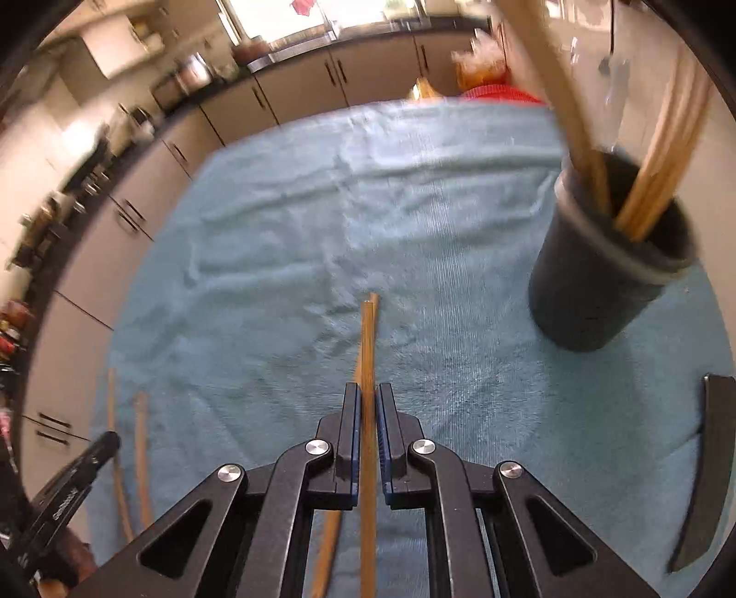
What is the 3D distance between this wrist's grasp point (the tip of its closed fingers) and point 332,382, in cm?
4.7

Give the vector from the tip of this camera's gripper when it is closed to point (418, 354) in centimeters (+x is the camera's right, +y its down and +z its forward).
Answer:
(3.3, -1.5, 3.9)

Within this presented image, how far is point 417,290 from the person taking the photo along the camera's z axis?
18.8 centimetres

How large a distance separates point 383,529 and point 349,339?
0.393 feet

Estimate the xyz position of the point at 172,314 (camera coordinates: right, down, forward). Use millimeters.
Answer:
(-192, -4, 240)

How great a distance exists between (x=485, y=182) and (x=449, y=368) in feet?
0.59

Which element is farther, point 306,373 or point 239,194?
point 239,194

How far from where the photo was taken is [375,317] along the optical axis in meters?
0.19

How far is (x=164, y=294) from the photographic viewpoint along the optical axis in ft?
0.85

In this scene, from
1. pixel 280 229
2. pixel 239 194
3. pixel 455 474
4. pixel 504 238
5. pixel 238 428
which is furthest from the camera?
pixel 239 194

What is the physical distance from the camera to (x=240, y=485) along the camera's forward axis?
0.200 feet

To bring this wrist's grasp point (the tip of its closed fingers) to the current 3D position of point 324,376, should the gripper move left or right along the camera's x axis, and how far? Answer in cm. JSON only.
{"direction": "left", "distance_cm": 2.5}

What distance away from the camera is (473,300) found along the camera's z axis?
0.576ft

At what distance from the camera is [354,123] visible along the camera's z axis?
13.19 inches

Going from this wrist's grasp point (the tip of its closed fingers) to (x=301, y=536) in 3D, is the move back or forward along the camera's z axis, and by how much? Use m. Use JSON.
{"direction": "back", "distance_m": 0.079}

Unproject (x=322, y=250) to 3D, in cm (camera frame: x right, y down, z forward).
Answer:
(-3.3, -5.6, 22.6)

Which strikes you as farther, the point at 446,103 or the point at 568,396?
the point at 446,103

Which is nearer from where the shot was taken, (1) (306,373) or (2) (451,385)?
(2) (451,385)

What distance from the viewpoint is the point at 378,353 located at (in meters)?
0.17

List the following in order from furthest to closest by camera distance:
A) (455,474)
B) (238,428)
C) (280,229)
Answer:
(280,229) → (238,428) → (455,474)

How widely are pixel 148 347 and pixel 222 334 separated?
0.11m

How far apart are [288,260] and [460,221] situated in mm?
146

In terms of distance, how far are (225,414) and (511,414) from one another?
18.8cm

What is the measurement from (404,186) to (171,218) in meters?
0.35

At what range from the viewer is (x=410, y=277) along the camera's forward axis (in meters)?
0.19

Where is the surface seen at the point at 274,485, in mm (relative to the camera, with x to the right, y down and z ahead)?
(-23, 43, 61)

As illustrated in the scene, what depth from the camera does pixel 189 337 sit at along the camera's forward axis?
0.22 m
